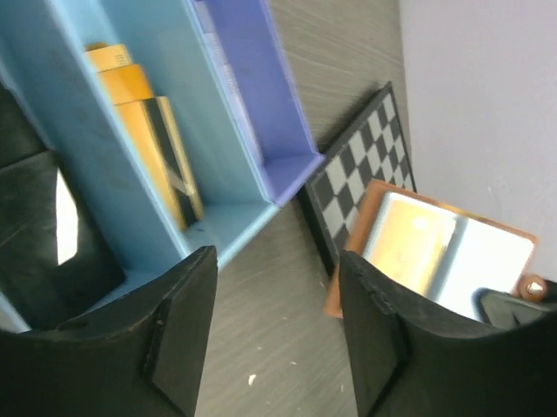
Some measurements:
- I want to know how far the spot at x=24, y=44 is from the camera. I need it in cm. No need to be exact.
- 17 cm.
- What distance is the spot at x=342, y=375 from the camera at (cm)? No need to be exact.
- 47 cm.
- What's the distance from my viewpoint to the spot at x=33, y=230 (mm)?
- 181 mm.
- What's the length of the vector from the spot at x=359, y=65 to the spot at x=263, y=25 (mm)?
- 326 mm.
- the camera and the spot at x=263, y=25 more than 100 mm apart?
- Yes.
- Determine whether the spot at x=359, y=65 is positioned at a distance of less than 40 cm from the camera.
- No.
